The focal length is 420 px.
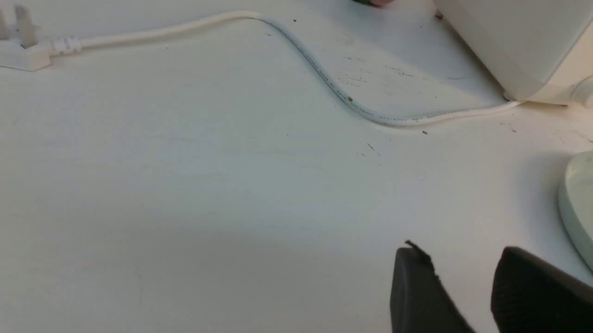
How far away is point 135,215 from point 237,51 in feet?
0.595

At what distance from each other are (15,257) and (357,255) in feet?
0.555

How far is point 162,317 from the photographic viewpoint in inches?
7.39

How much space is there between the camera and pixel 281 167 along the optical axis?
27.2cm

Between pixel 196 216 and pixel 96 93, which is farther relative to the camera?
pixel 96 93

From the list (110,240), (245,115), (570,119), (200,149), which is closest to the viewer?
(110,240)

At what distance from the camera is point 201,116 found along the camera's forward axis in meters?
0.282

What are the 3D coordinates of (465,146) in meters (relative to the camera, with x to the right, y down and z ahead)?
(0.139, -0.021, 0.352)

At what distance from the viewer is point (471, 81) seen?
17.14 inches

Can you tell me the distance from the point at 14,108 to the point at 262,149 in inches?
5.72

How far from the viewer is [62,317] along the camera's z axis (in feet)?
0.575

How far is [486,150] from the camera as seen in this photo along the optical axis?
357mm

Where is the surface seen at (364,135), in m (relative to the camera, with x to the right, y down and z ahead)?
(0.051, -0.028, 0.321)

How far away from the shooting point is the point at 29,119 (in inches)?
9.37

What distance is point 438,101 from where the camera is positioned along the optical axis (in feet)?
1.277

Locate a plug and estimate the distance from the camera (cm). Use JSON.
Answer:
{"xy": [23, 51], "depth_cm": 25.7}

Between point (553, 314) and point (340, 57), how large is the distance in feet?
1.084

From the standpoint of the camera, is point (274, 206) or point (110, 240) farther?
point (274, 206)
